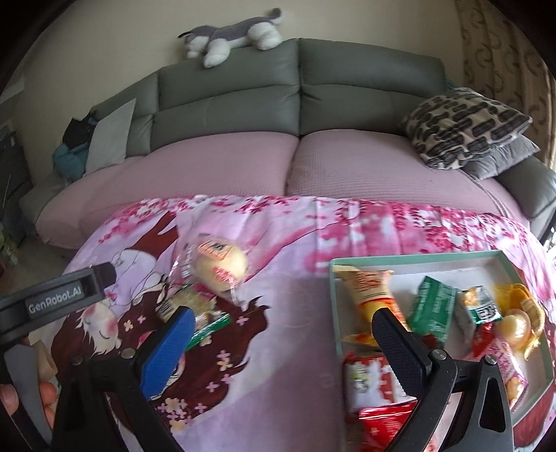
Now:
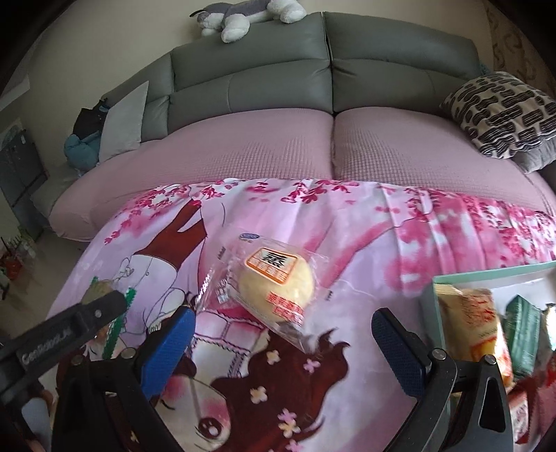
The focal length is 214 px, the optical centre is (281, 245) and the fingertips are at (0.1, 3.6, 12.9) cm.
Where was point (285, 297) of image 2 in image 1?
[222, 268]
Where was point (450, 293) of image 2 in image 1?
[346, 270]
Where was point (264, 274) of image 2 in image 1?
[209, 255]
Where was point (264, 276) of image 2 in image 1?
[209, 256]
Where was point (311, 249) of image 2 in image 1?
[251, 245]
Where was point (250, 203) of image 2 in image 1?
[211, 214]
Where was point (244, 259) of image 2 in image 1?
[198, 247]
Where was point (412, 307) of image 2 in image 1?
[322, 284]
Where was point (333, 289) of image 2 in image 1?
[263, 270]
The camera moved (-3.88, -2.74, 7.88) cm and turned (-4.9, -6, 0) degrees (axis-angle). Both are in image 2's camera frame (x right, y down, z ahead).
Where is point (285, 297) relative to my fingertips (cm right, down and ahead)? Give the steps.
Same point in image 1: (222, 268)
Lens distortion: small
Corrected for the turn = (222, 268) rotated by (4.9, 6, 0) degrees = (246, 249)
Parallax in y = 249 - 297 = -48 px
Pixels from centre = 249 - 245 = 4 px
Depth = (focal length * move down - pixels from centre * move ahead) / parallax = (214 * (-2.74) - 4 * 7.88) / (-48) = (-586.36 - 31.52) / (-48) = -617.88 / (-48) = 12.9 cm
Right of the camera = (x - centre x) * depth / focal length = (285 - 281) * 12.9 / 214 = 0.2 cm
Down from the camera = (y - centre y) * depth / focal length = (297 - 245) * 12.9 / 214 = 3.1 cm
From the fingertips = (right, down, depth) - fingertips = (0.2, 3.1, 12.9) - (0.1, 3.6, 12.9) = (0.1, -0.5, 0.0) cm
Between the fingers? yes
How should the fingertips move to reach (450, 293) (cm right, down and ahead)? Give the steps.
Same point in image 1: (346, 270)
Lens distortion: too large to triangulate
Estimated depth: about 11.7 cm
Right of the camera: about 12.3 cm
Down from the camera: about 3.5 cm
From the fingertips = (right, down, depth) - fingertips = (12.3, 3.5, 11.7) - (0.1, 3.6, 12.9) = (12.2, -0.1, -1.2) cm
Between the fingers? no
